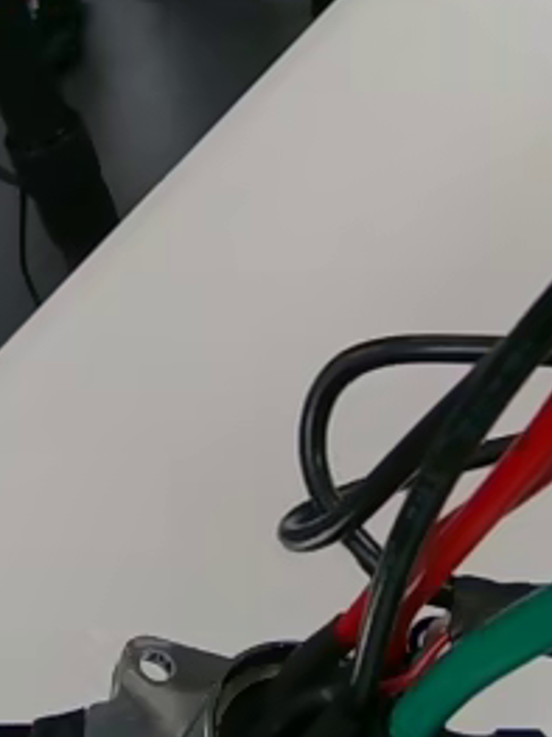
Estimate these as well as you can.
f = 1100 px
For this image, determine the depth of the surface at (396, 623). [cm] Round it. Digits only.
9
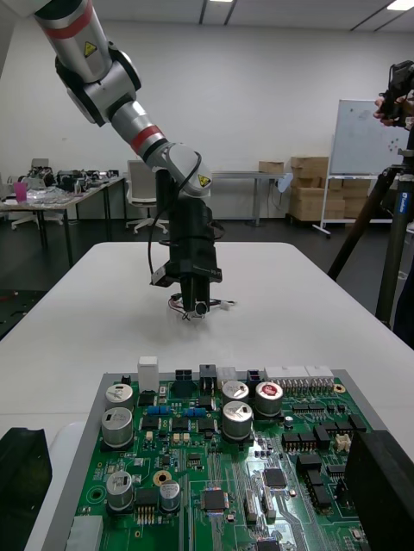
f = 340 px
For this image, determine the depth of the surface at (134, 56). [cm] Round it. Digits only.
436
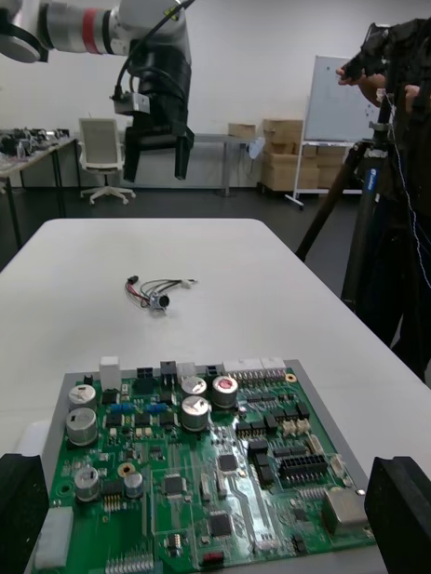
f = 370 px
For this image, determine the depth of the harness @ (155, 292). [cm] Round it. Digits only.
68
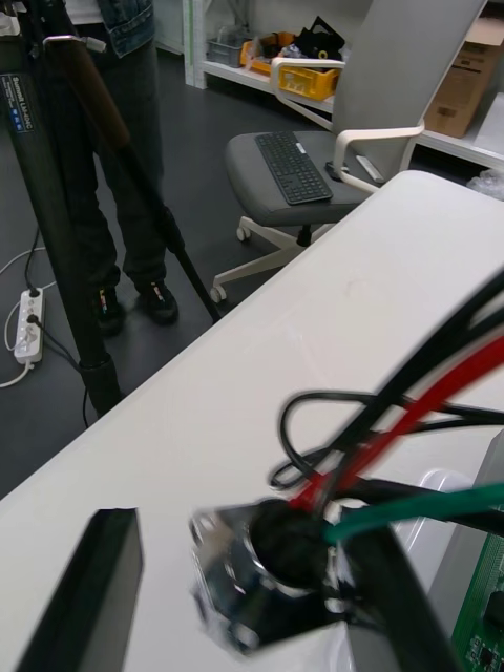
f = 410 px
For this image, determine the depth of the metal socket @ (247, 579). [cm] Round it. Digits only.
9
